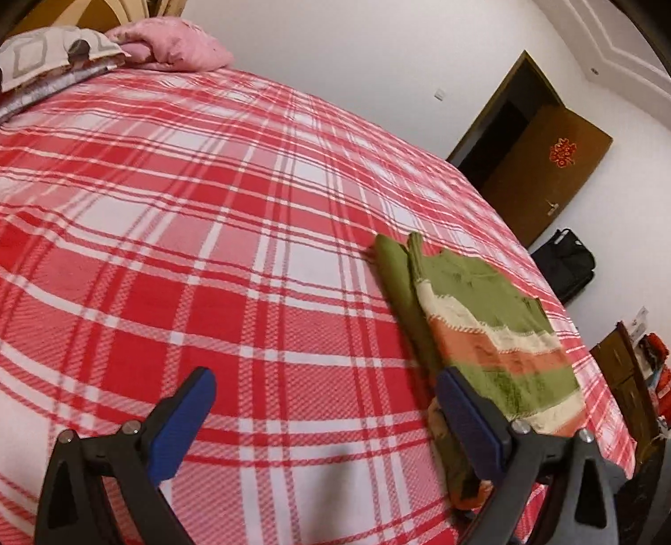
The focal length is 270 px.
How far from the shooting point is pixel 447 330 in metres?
0.197

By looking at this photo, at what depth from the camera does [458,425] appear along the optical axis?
81 millimetres

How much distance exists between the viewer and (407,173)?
632 millimetres

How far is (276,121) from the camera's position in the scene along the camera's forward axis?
0.448 meters

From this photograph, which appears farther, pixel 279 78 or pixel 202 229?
pixel 279 78

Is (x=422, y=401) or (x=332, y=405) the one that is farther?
(x=422, y=401)

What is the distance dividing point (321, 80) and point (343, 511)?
207.6 centimetres

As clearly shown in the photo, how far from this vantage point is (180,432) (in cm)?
6.7

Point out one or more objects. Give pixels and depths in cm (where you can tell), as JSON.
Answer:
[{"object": "pillows", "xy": [172, 47]}, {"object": "plaid bedspread", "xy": [198, 237], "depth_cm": 17.5}]

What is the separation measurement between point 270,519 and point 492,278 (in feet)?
1.405

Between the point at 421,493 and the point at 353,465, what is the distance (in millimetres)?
53

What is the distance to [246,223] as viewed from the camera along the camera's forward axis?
0.696 ft

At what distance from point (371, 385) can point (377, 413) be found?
0.019 m

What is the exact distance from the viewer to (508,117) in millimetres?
3065

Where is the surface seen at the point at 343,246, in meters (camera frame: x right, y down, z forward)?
(0.007, -0.024, 0.255)

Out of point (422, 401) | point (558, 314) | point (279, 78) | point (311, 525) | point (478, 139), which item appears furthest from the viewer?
point (478, 139)

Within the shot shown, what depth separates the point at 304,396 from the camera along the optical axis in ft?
0.439

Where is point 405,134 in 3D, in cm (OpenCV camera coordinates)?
(59.9, -117.1, 204.0)
